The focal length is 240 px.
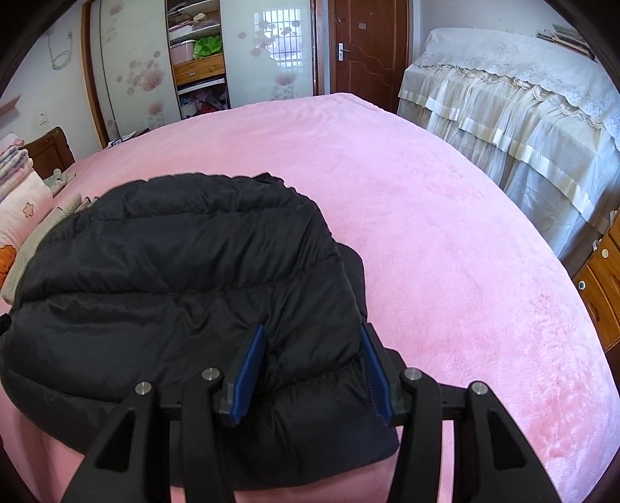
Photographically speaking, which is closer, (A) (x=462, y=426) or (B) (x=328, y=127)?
(A) (x=462, y=426)

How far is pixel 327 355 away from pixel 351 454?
0.058 m

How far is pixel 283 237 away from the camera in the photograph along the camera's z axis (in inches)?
6.05

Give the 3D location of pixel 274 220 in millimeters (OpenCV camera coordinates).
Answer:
(-26, -31, 162)

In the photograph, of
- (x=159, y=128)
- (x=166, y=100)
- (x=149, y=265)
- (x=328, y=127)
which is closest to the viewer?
(x=149, y=265)

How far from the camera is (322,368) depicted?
0.113 meters

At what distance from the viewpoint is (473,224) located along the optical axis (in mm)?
276

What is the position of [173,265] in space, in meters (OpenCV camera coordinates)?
(-0.087, 0.000, 0.133)

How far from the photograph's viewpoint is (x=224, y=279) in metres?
0.142

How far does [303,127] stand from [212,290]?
591 mm

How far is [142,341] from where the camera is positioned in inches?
4.29

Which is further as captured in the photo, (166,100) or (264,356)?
(166,100)

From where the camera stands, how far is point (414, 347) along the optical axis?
179 mm

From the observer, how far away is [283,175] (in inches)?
14.77

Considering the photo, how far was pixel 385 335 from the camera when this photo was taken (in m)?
0.189

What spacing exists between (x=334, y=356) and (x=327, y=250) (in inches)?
2.78

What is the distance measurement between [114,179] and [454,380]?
92.2 cm
